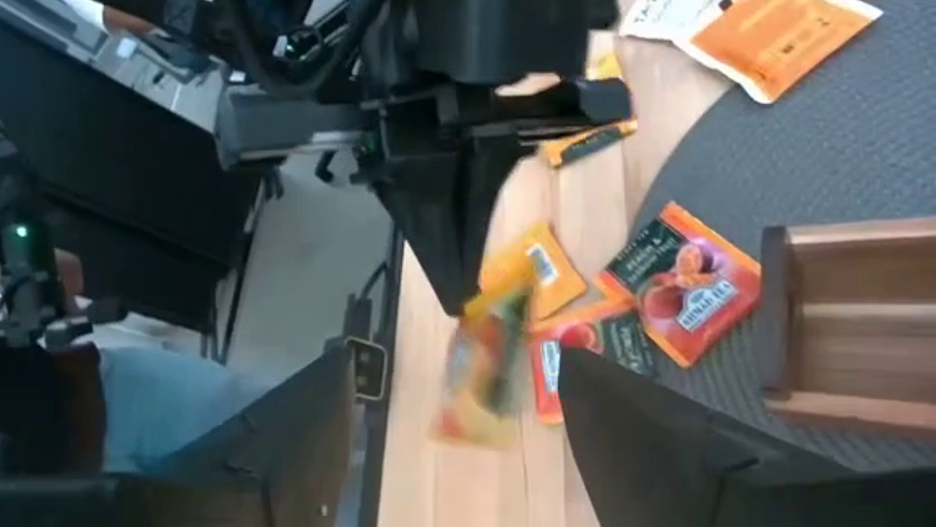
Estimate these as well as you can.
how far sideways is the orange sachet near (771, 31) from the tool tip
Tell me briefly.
Estimate: 19.4 centimetres to the right.
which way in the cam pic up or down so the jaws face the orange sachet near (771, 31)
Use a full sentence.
It has to go up to point at the orange sachet near (771, 31).
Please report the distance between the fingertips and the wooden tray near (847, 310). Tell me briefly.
22.5 centimetres away.
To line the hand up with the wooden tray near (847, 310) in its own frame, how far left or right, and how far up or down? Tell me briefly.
It's 18.6 centimetres to the right and 4.0 centimetres down.
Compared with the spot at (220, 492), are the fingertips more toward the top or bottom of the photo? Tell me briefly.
The fingertips are nearer the top of the photo than the spot at (220, 492).
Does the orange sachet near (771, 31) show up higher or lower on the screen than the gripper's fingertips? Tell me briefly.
The orange sachet near (771, 31) is higher in the picture.
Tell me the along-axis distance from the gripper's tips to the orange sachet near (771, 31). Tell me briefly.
The orange sachet near (771, 31): 23.4 centimetres.
